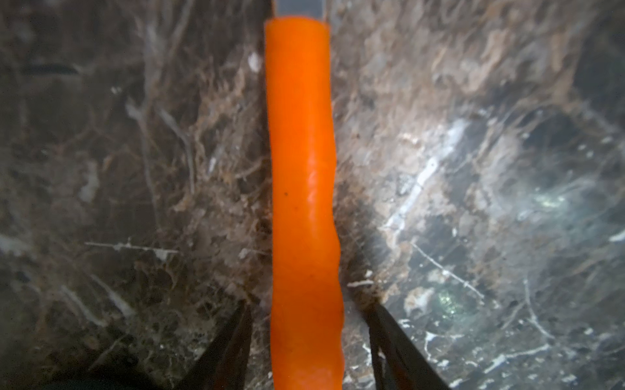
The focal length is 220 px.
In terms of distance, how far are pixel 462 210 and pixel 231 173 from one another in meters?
0.080

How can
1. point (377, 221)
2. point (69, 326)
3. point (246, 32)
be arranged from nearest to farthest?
point (246, 32)
point (377, 221)
point (69, 326)

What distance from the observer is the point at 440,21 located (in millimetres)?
56

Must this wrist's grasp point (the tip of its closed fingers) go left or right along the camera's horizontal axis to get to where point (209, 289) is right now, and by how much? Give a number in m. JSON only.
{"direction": "left", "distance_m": 0.041}

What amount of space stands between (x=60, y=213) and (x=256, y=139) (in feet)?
0.250

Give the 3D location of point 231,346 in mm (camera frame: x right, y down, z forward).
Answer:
(-25, 46, 71)

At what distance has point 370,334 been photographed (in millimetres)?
93

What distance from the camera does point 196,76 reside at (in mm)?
60

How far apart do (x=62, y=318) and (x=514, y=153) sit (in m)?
0.187

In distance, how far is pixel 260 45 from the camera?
0.058 meters

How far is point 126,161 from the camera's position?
0.070 m

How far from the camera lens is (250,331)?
0.309 ft

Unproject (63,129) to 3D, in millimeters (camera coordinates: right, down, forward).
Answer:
(-75, -19, 66)

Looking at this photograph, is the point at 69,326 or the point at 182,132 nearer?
the point at 182,132

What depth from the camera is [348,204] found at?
75 millimetres

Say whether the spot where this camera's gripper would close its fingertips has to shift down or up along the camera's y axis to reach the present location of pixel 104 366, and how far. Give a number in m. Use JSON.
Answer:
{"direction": "down", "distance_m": 0.029}

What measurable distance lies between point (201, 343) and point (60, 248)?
0.219ft

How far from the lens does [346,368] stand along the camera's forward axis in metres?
0.108

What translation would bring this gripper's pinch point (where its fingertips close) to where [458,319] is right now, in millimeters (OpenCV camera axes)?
(65, 1, 1)

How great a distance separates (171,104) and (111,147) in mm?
25

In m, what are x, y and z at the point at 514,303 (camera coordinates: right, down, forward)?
(0.087, 0.043, 0.092)

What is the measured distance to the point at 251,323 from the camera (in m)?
0.095

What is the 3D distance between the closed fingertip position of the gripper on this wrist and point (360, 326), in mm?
23

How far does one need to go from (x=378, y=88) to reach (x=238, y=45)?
0.129 feet

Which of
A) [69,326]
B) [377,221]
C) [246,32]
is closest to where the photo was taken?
[246,32]

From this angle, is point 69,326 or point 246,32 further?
point 69,326
